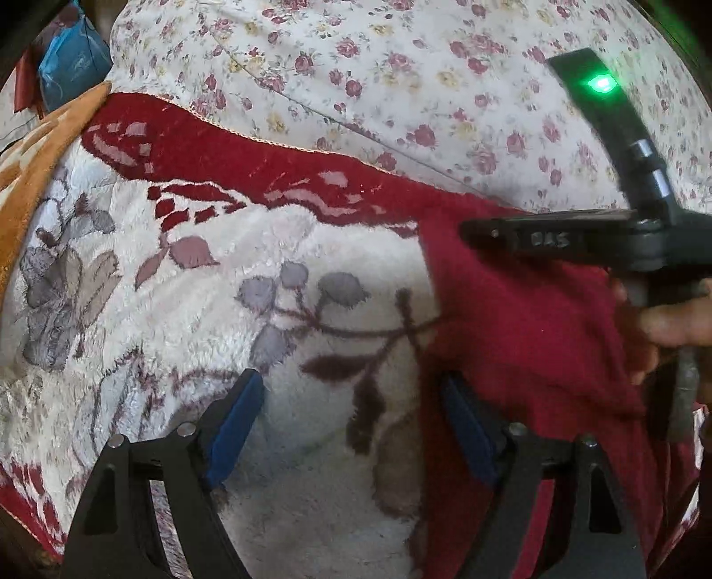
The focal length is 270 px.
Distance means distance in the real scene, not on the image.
distance from the spot at pixel <160, 118> to the spot at pixel <244, 324> is roughly 30cm
The z-distance from the camera to the spot at pixel <244, 324> is 13cm.
The camera is separated from the spot at pixel <160, 118> by 21cm.
In camera coordinates, the spot at pixel <404, 373> has a depth of 13cm.
As for the spot at pixel <295, 127> and the spot at pixel <175, 352>, the farther away is the spot at pixel <295, 127>.
From the viewpoint of this photo, the spot at pixel <142, 274> is 16cm away.
